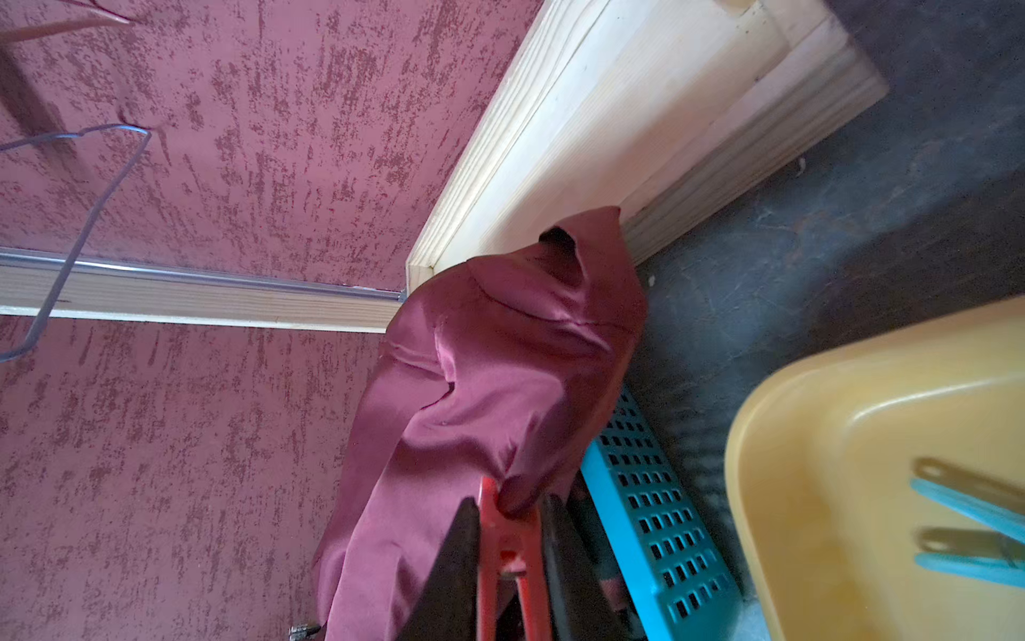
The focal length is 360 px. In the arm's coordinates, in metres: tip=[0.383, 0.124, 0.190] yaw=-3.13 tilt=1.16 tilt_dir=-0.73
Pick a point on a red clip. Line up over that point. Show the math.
Red clip: at (510, 539)
Spot straight below the gripper: (741, 474)
Error right in the picture ≈ 0.011 m (measured parallel to the ground, though from here the point appears left of the landing spot)
Error up in the picture ≈ -0.001 m
Picture right, in the arm's axes = (cos(yaw), sin(yaw)) = (cos(-3.13), sin(-3.13)) = (-1.000, -0.012)
Picture up, in the arm's axes = (-sin(yaw), cos(yaw)) = (0.012, -1.000)
Move = error right * picture right + error up * picture up = 0.011 * (-1.000, -0.012) + (-0.001) * (0.012, -1.000) = (-0.011, 0.001) m
Target = tip + move = (0.383, 0.124) + (-0.011, 0.001) = (0.372, 0.125) m
Distance to move = sqrt((-0.011)^2 + 0.001^2) = 0.011 m
Lined up before the move (within 0.02 m)? 0.011 < 0.02, so yes
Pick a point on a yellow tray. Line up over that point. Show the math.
Yellow tray: at (902, 406)
Spot straight below the gripper: (741, 474)
Error right in the picture ≈ 0.038 m
Error up in the picture ≈ 0.027 m
Picture right, in the arm's axes = (cos(yaw), sin(yaw)) = (cos(-3.13), sin(-3.13)) = (-1.000, -0.012)
Picture up, in the arm's axes = (-sin(yaw), cos(yaw)) = (0.012, -1.000)
Move = error right * picture right + error up * picture up = 0.038 * (-1.000, -0.012) + 0.027 * (0.012, -1.000) = (-0.038, -0.027) m
Target = tip + move = (0.383, 0.124) + (-0.038, -0.027) = (0.345, 0.097) m
Distance to move = sqrt((-0.038)^2 + (-0.027)^2) = 0.047 m
Lined up before the move (within 0.02 m)? 0.047 >= 0.02, so no
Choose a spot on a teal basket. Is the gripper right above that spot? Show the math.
Teal basket: at (681, 586)
Spot straight below the gripper: (741, 474)
Error right in the picture ≈ -0.032 m
Error up in the picture ≈ -0.051 m
Picture right, in the arm's axes = (cos(yaw), sin(yaw)) = (cos(-3.13), sin(-3.13)) = (-1.000, -0.012)
Picture up, in the arm's axes = (-sin(yaw), cos(yaw)) = (0.012, -1.000)
Move = error right * picture right + error up * picture up = -0.032 * (-1.000, -0.012) + (-0.051) * (0.012, -1.000) = (0.031, 0.051) m
Target = tip + move = (0.383, 0.124) + (0.031, 0.051) = (0.414, 0.175) m
Distance to move = sqrt(0.031^2 + 0.051^2) = 0.060 m
Lined up (within 0.02 m)? 0.060 >= 0.02, so no
